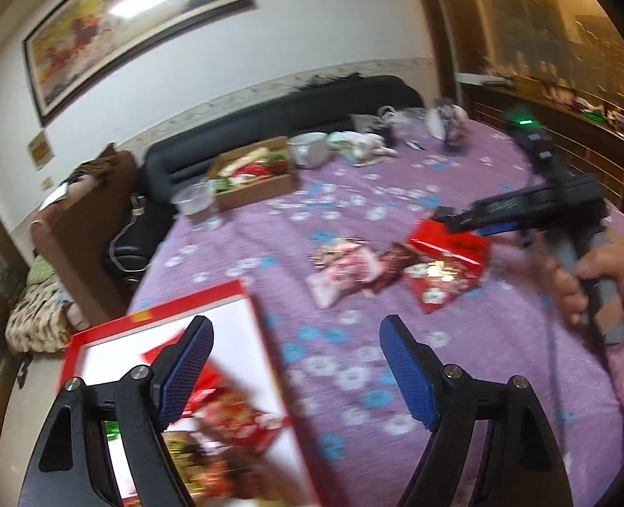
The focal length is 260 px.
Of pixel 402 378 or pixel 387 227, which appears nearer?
pixel 402 378

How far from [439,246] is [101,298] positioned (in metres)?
1.427

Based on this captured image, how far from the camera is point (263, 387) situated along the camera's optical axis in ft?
0.653

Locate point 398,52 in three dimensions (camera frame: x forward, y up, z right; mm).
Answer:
(1384, 1428, 651)

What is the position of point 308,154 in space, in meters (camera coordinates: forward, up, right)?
(0.524, 0.208, -0.006)

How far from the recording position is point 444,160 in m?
0.468

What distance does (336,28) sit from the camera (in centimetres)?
124.2

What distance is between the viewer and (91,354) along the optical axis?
23.0cm

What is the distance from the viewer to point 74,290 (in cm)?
87.6

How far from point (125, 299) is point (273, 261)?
1.322 meters

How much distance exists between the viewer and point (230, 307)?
279mm

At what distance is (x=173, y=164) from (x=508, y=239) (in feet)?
5.372

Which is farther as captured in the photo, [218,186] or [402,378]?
[218,186]

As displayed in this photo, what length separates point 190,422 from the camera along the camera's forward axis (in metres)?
0.148

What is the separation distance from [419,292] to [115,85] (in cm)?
208.3

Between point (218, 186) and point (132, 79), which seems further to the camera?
point (132, 79)

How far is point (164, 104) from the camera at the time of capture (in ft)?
4.388

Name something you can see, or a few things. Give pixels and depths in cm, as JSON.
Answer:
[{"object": "red box", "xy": [97, 335], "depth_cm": 24.2}]
